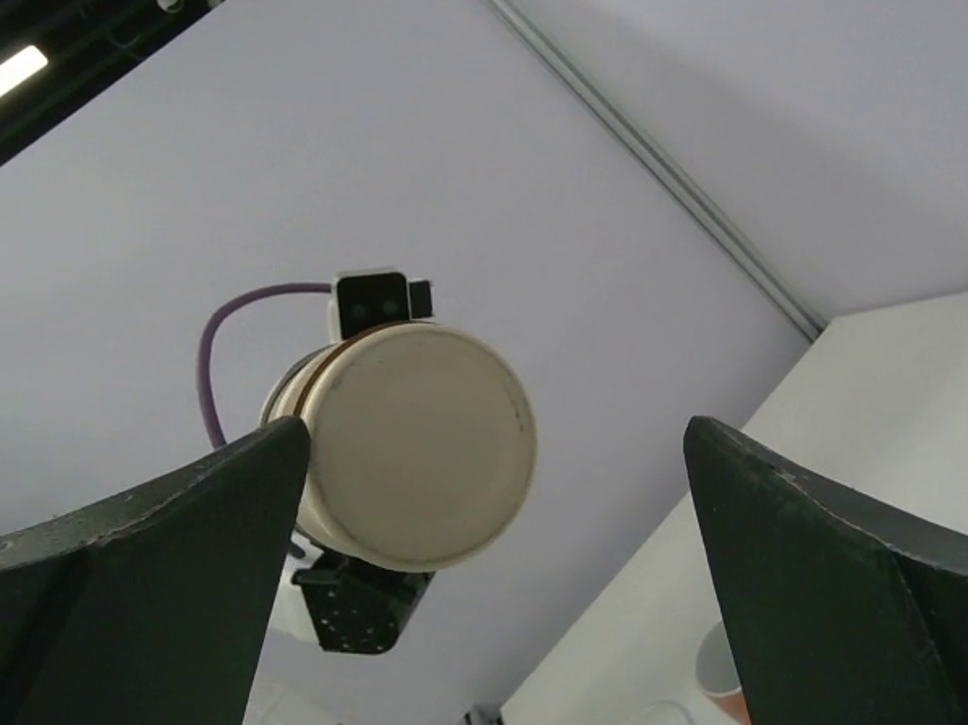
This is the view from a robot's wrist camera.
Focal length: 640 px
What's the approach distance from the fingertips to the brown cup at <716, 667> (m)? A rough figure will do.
approximately 0.03 meters
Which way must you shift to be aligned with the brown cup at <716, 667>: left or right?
right
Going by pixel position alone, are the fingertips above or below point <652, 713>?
above
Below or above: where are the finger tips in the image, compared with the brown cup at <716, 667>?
above
